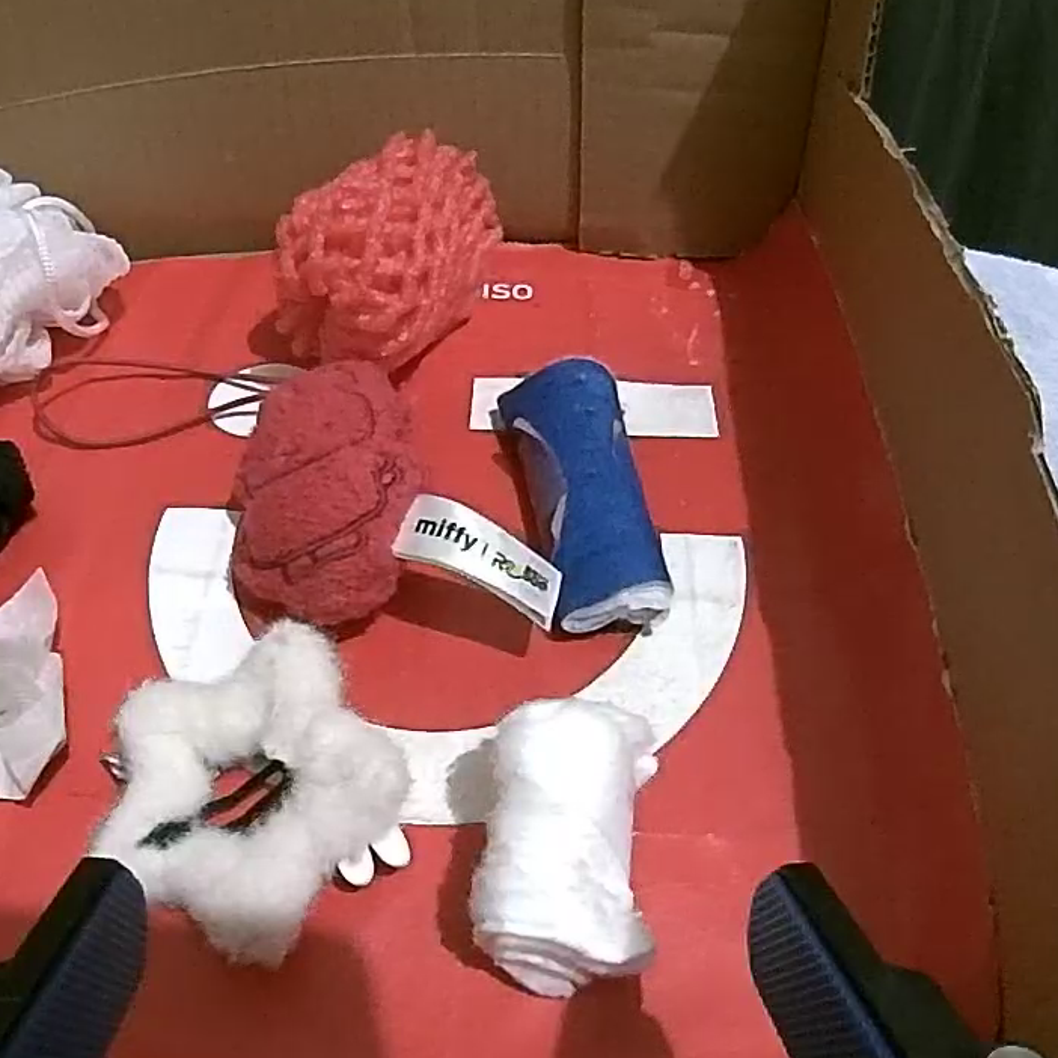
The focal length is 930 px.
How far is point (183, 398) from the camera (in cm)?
24.7
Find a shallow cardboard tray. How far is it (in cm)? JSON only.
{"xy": [948, 511], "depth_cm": 15.5}
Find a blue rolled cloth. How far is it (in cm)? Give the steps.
Location: (585, 496)
Opposite edges: (535, 512), (641, 482)
Apparent span = √((641 − 535)² + (512 − 482)²) = 110 px
True span ≈ 2.4 cm
Depth = focal length × true span / apparent span = 930 × 2.4 / 110 = 20.3 cm
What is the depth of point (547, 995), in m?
0.152
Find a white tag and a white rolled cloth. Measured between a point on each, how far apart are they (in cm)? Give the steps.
White tag: at (481, 556), depth ≈ 17.8 cm
White rolled cloth: at (558, 852), depth ≈ 14.4 cm
Offset across the image ≈ 5.0 cm
Depth offset = 17.8 − 14.4 = 3.4 cm
Total distance = √(offset across the image² + depth offset²) = √(5.0² + 3.4²) = 6.0 cm
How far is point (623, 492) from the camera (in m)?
0.199
